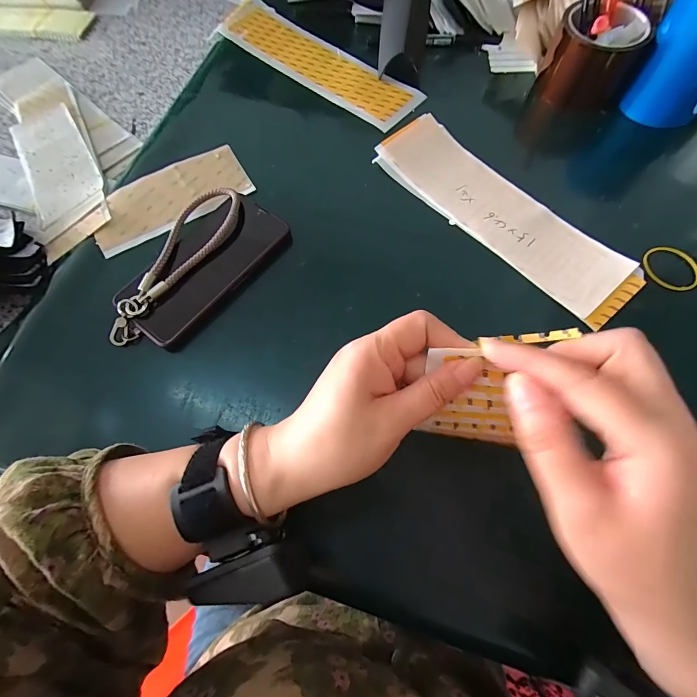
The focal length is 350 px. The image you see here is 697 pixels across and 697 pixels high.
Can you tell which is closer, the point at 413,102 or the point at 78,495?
the point at 78,495

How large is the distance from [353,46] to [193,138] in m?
0.27

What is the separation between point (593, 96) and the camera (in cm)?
41.1

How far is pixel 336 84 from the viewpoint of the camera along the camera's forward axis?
43.5 cm

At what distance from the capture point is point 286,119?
423 mm

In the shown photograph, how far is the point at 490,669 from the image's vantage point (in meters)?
0.32

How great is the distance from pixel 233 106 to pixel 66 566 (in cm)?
47.5

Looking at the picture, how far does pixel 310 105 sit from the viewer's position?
0.43m

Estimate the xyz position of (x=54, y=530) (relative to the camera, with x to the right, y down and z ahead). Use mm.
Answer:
(-157, 97, 187)

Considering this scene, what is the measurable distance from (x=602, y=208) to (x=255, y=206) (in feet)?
1.68

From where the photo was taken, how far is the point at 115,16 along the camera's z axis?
0.56m

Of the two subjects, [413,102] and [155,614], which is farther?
[413,102]

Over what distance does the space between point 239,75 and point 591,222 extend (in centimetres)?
55.1

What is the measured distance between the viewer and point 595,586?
0.16 m

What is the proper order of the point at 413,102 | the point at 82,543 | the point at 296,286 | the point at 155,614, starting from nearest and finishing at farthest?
the point at 82,543 < the point at 155,614 < the point at 296,286 < the point at 413,102

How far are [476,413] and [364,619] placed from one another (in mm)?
239

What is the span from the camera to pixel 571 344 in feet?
0.59

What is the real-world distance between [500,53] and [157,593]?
0.64 meters

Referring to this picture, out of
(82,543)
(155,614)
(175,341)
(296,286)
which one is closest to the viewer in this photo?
(82,543)

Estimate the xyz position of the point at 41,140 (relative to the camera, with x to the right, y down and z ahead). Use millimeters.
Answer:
(-396, -268, 453)

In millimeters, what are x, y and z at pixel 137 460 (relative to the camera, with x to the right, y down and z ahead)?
(-137, 72, 227)

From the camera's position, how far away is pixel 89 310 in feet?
1.09

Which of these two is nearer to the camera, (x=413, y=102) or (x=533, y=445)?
(x=533, y=445)
